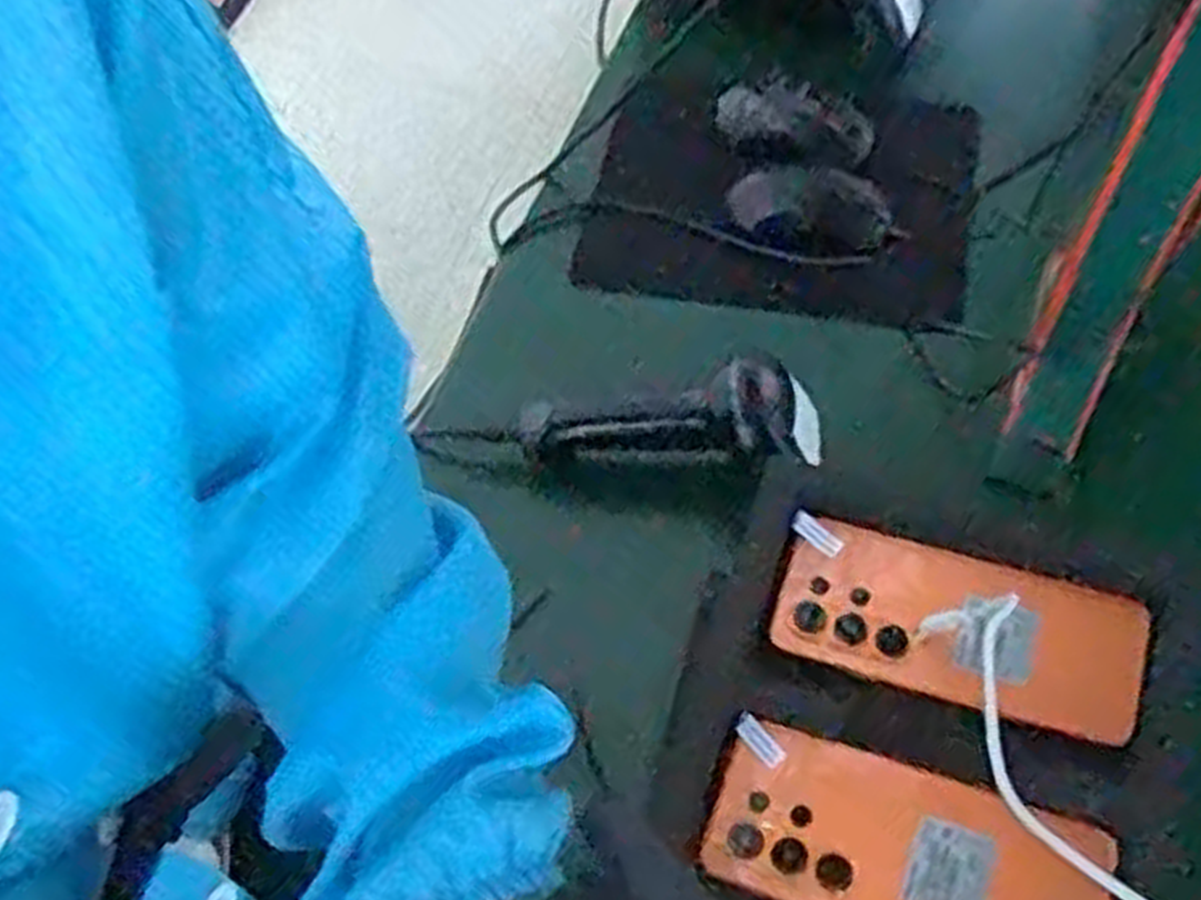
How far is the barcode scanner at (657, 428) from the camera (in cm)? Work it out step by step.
Edges: (519, 419), (820, 419)
Actual size ~ 17.4 cm
Size in pixels = 820 - 519 = 301 px
Focal length ~ 1190 px
Depth = focal length * actual size / size in pixels = 1190 * 17.4 / 301 = 68.8 cm
